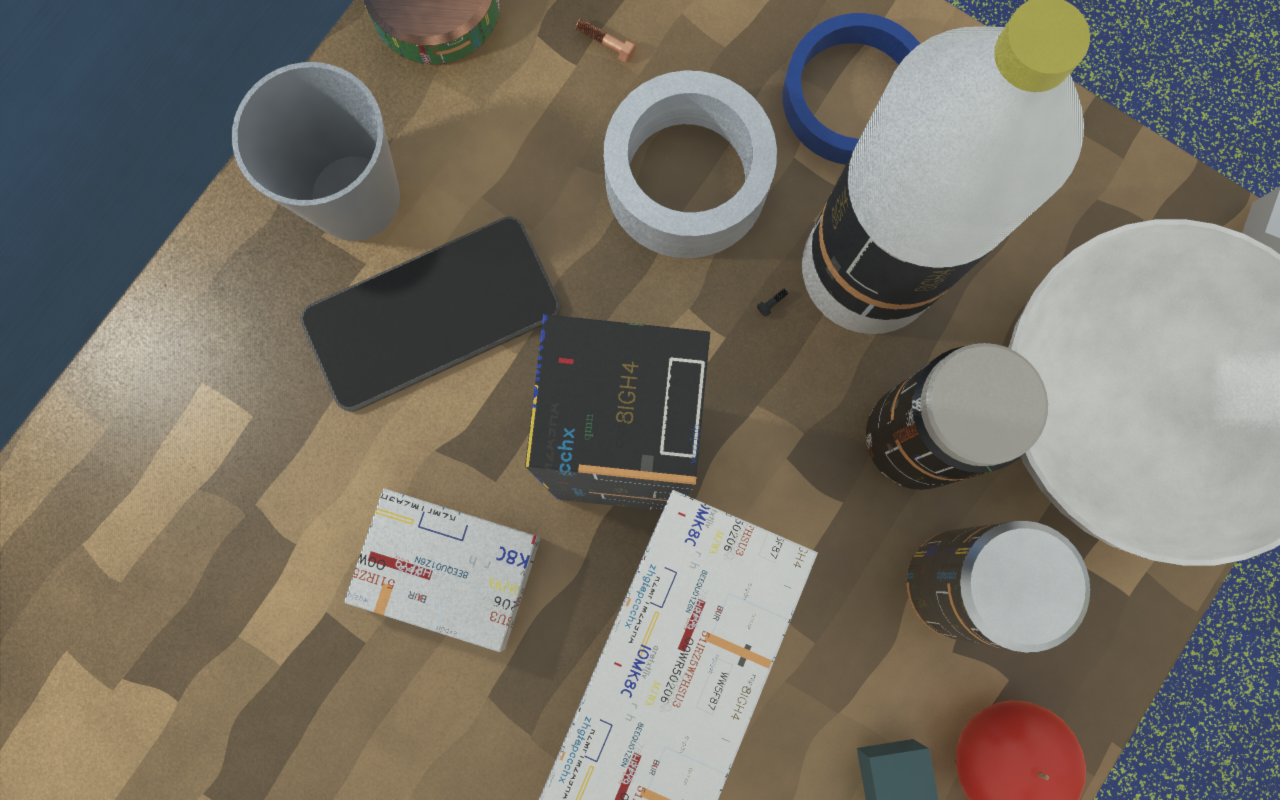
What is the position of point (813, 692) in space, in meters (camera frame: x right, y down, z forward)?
(0.105, 0.176, 0.676)

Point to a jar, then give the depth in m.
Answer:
(958, 417), 0.558 m

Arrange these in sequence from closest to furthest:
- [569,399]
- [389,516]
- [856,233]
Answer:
[569,399]
[856,233]
[389,516]

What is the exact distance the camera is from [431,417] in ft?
2.298

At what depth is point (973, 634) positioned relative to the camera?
0.586 meters

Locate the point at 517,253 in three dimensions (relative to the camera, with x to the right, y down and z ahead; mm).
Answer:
(-77, -93, 709)

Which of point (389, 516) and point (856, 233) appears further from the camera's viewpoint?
point (389, 516)

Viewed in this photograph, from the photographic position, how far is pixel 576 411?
19.12 inches

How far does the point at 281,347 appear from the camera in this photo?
0.707 metres

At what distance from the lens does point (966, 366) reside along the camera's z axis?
1.844 feet

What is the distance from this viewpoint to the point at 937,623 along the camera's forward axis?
643 mm

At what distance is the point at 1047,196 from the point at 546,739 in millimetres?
416

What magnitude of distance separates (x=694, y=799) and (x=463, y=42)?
0.504m

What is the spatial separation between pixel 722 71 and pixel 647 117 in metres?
0.076

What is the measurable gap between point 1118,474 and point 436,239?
45.2 cm

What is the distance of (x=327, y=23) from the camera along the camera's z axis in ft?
3.405

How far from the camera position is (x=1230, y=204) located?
72.5 cm

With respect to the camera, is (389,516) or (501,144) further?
(501,144)
